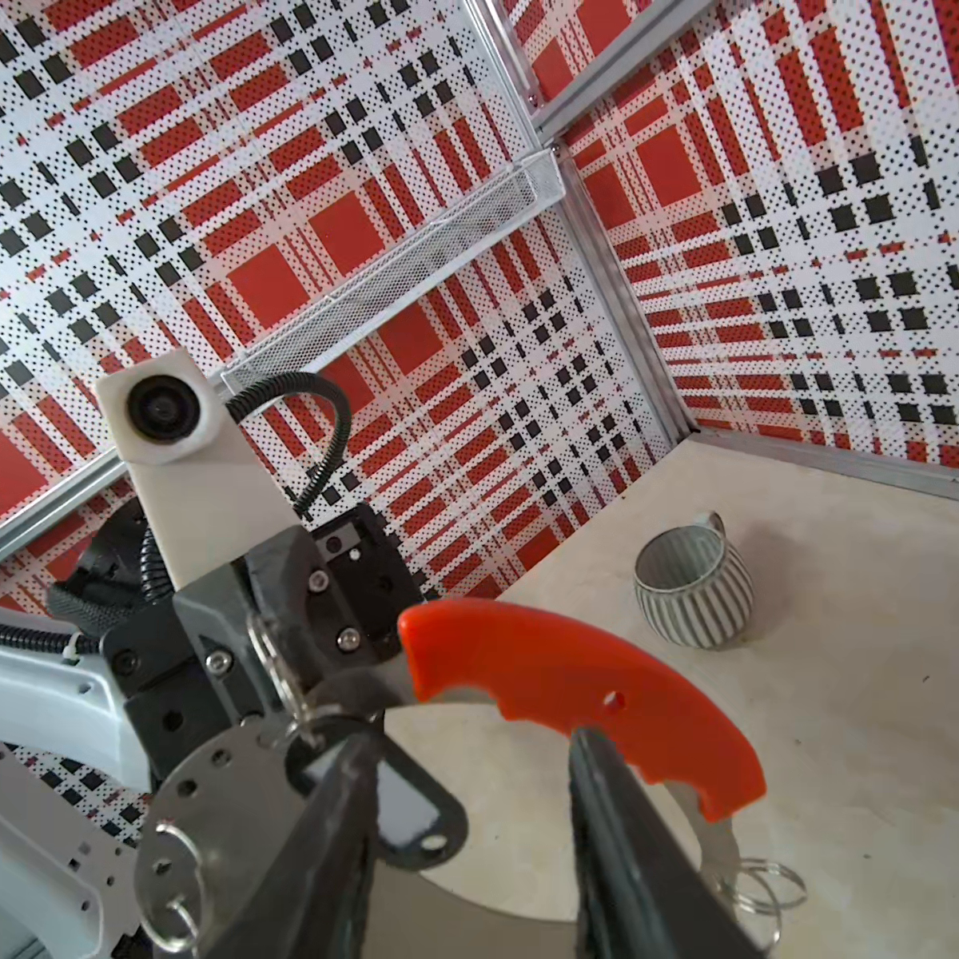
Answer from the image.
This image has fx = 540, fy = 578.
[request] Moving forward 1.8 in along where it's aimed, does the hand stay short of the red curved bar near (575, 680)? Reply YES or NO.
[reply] NO
